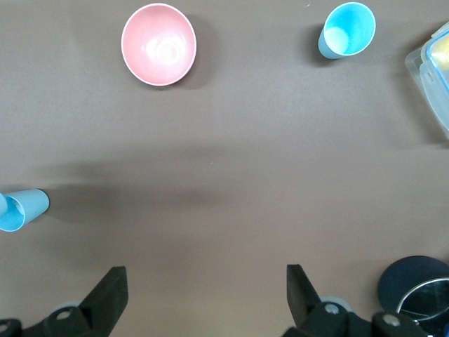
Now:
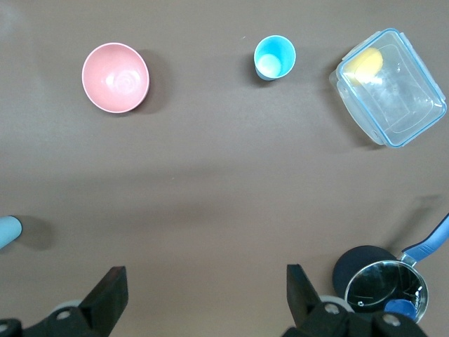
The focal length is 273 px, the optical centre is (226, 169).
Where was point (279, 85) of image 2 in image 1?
[343, 65]
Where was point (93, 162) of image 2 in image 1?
[126, 139]
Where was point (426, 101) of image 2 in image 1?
out of view
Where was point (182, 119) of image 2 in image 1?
[227, 98]
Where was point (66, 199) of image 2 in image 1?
[95, 176]
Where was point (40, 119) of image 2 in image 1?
[73, 88]
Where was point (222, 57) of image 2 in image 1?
[280, 28]
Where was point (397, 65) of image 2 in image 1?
out of view
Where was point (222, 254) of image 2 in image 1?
[257, 249]
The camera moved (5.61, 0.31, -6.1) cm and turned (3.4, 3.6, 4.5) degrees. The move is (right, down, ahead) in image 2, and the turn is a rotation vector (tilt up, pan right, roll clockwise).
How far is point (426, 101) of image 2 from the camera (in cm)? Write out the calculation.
Match in image 1: out of view, so can't triangulate
Depth ≈ 52.2 cm
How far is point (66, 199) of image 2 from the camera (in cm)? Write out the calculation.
Match in image 1: (95, 176)
Lens distortion: small
Corrected for the turn = (95, 176) rotated by (-3.4, -3.6, -4.5) degrees = (74, 204)
Parallax in x = 74 − 66 = 8 px, too small to triangulate
Depth ≈ 62.3 cm
